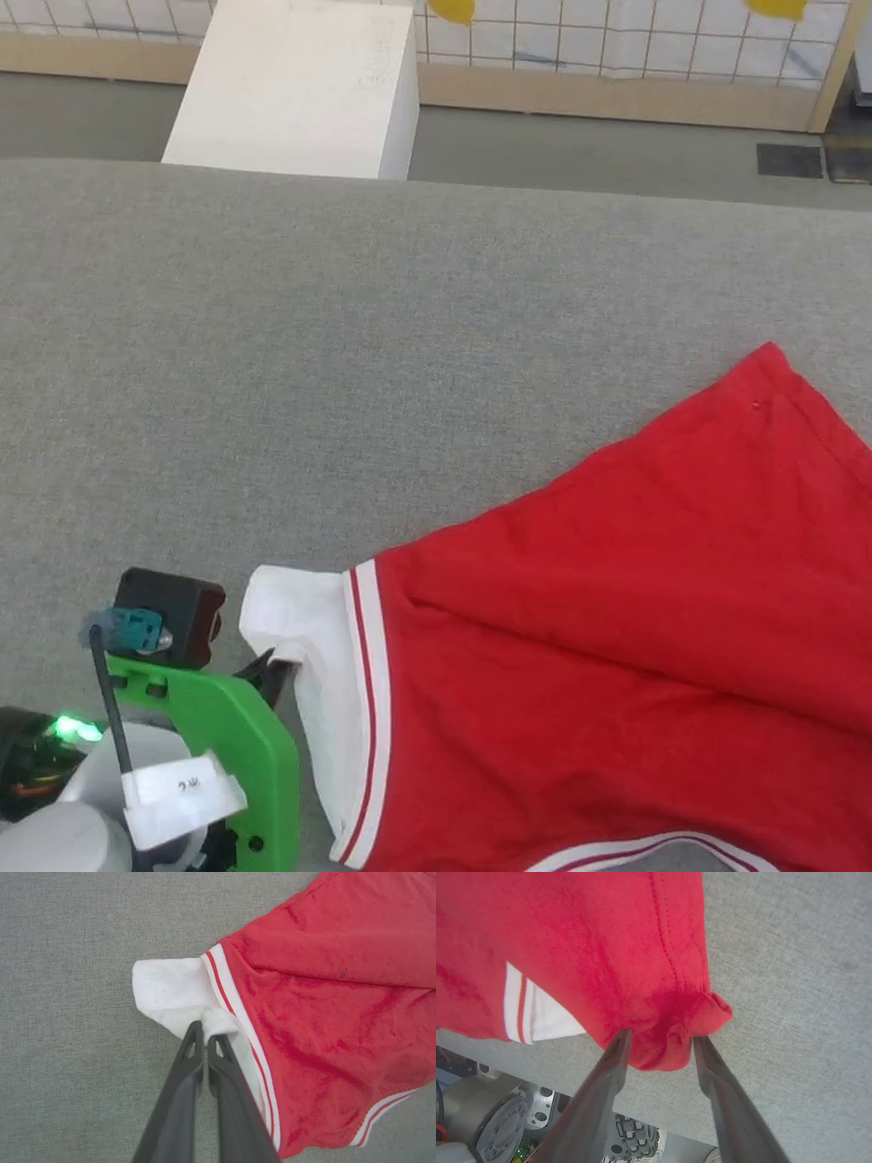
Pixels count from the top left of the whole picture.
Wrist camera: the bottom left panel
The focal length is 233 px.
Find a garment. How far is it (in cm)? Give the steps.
Location: (345, 991)
Endpoints: (288, 900), (397, 1103)
Size in the image = sqrt((397 - 288)^2 + (1103 - 900)^2) = 230 px
Real size: about 19.9 cm
Depth = focal length * real size / size in the image = 233 * 19.9 / 230 = 20.2 cm
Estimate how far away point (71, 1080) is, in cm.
16.4
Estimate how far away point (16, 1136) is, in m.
0.154
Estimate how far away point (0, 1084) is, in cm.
15.9
